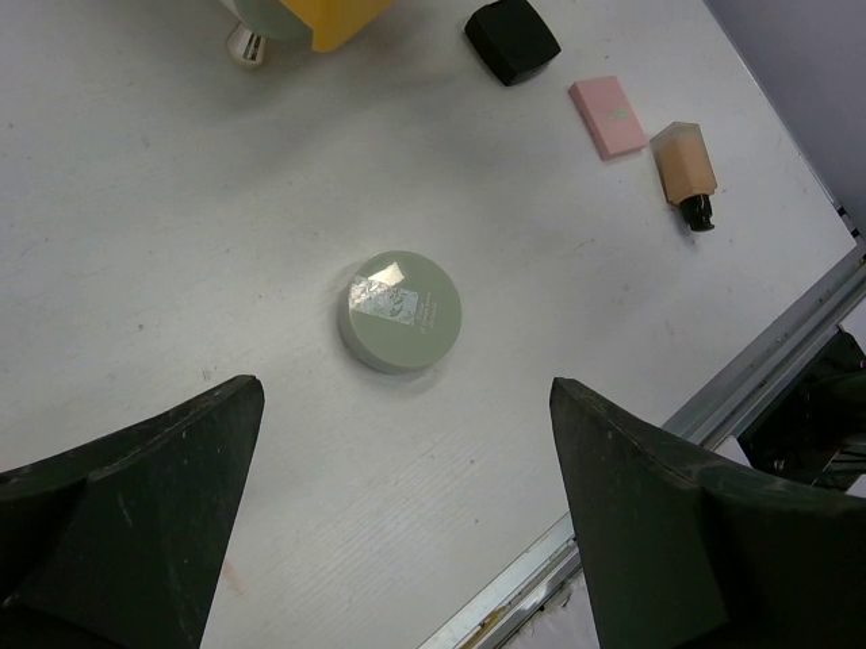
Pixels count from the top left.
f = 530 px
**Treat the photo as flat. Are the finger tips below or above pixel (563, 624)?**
above

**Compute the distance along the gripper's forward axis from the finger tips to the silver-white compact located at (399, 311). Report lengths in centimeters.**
13.6cm

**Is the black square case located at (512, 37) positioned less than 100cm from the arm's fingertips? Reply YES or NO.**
YES

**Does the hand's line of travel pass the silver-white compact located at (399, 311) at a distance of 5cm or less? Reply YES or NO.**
NO

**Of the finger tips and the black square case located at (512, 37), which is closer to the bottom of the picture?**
the finger tips

